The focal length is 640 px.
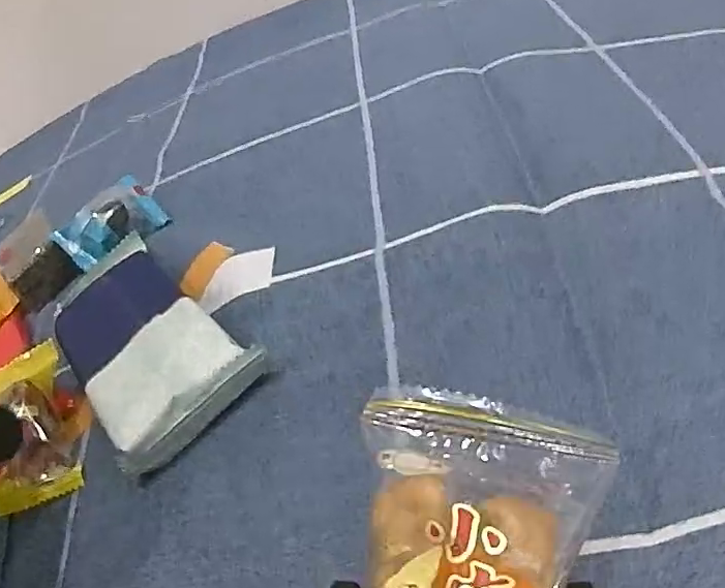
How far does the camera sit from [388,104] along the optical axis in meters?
0.317

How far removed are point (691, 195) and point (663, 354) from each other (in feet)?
0.243

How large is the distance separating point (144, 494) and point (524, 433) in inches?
5.23

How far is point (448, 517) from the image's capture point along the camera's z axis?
11.0 cm

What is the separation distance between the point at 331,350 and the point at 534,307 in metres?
0.067

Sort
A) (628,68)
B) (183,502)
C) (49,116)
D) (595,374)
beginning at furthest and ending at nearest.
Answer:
1. (49,116)
2. (628,68)
3. (183,502)
4. (595,374)

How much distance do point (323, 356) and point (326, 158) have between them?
0.407 ft

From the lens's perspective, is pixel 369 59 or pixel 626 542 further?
pixel 369 59

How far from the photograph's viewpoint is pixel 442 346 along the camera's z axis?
7.59 inches

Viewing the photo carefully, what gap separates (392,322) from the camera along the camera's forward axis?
0.207m

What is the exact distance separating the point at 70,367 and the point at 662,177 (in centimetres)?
23.9

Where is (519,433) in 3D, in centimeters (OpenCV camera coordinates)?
(3.3, 2.9, 12.7)

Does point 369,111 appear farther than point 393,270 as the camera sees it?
Yes

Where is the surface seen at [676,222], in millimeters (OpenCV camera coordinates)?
(105, -28, 197)

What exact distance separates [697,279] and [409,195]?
0.386 ft

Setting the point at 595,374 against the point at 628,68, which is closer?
the point at 595,374

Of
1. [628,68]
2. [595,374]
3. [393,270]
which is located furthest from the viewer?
[628,68]

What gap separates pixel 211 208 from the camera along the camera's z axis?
0.306 m

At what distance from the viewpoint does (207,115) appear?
1.304ft

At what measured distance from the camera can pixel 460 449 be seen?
0.407 ft

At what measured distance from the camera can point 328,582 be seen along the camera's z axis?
152 mm

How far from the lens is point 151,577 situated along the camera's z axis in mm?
172

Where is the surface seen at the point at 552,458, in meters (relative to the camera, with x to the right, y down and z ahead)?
(0.039, 0.033, 0.122)
